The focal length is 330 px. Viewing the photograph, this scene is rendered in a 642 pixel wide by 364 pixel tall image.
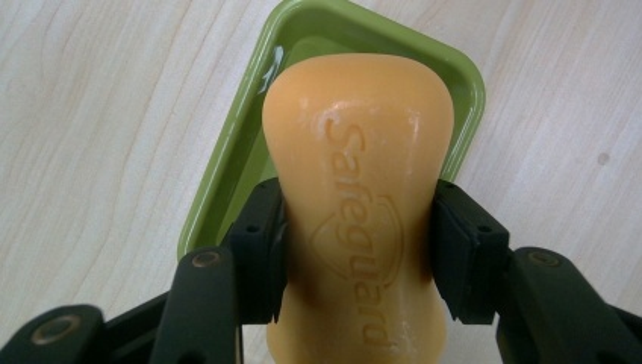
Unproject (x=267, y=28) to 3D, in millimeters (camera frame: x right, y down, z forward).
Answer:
(-21, -59, 126)

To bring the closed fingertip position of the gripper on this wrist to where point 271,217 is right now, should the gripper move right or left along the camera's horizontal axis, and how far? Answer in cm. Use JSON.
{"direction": "left", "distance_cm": 2.1}

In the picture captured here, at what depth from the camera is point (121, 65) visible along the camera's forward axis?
0.156 m

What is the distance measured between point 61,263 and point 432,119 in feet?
0.605

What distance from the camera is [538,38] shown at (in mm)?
164

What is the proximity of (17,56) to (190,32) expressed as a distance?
80mm

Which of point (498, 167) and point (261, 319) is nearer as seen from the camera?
point (261, 319)

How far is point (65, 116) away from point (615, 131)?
0.275 meters

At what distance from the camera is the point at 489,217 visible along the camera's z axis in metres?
0.076

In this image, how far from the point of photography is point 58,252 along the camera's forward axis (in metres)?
0.161

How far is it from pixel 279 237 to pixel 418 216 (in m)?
0.034

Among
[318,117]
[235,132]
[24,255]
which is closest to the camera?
[318,117]

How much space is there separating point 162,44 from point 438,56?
12.6cm

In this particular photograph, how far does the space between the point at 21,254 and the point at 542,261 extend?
214 mm

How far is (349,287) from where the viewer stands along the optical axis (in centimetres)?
7.8

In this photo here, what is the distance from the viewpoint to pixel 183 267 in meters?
0.066

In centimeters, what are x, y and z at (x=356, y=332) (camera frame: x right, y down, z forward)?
(0.8, 3.6, 7.9)

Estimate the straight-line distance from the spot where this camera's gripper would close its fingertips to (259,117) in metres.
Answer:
0.057

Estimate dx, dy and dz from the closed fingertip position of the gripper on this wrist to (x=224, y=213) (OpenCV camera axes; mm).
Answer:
(-52, 6, 31)

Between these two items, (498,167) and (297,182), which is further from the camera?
(498,167)

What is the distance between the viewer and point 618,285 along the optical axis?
0.174 m

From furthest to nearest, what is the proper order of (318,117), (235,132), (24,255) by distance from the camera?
(24,255), (235,132), (318,117)

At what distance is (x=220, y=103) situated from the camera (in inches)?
6.31

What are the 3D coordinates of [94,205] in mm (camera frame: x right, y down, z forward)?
(-111, 11, 160)

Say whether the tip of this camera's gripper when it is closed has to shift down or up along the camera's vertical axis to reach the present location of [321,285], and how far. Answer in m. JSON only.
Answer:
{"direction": "down", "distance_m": 0.018}

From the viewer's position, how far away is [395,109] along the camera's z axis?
2.82 inches
